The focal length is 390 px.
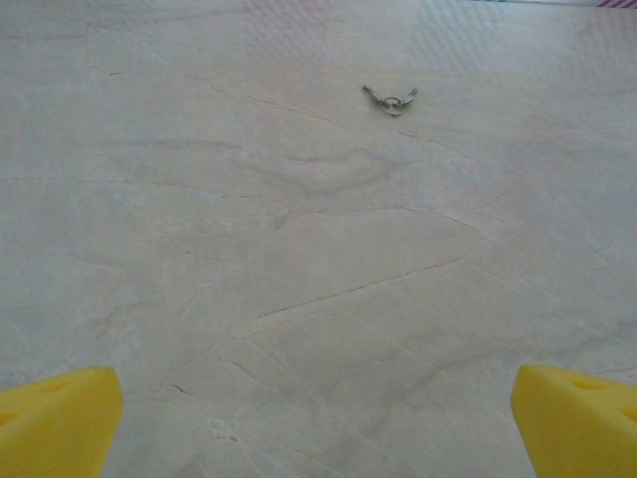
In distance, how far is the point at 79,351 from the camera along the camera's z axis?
15.3 centimetres

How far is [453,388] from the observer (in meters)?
0.151

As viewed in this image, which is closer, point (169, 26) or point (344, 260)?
point (344, 260)

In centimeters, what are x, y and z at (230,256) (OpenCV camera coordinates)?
(-3.9, 0.8, 18.3)

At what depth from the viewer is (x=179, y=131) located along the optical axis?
9.28 inches

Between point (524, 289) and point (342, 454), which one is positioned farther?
point (524, 289)

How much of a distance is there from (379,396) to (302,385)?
0.098 ft

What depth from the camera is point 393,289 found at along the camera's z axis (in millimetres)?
177

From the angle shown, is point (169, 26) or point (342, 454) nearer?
point (342, 454)

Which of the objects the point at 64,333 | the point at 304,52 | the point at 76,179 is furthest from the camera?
the point at 304,52

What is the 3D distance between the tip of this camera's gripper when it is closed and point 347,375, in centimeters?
6.3

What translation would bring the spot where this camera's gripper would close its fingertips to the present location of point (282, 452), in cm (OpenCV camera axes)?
(-1.1, 3.9, 4.2)

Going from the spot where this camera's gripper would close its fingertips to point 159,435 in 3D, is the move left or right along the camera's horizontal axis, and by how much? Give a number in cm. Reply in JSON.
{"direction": "left", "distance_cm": 5.5}

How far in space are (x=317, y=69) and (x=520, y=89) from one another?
0.486ft

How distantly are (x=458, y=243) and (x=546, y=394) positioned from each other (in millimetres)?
119

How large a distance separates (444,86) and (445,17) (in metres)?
0.113

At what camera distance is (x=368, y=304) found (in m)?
0.171

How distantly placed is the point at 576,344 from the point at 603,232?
0.240 ft

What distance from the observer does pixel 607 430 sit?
0.065 meters

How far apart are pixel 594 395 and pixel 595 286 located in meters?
0.135

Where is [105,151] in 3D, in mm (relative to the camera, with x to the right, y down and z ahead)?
(-120, -51, 223)

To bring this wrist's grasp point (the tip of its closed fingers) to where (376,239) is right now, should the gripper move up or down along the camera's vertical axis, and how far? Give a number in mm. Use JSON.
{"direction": "up", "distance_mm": 36}

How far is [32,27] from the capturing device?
0.305 meters

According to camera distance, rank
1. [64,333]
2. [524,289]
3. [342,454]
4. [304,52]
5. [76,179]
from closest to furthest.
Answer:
[342,454] < [64,333] < [524,289] < [76,179] < [304,52]

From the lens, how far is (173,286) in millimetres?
172

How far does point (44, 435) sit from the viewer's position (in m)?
0.069

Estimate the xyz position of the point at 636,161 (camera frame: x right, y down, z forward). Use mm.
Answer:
(199, -48, 237)
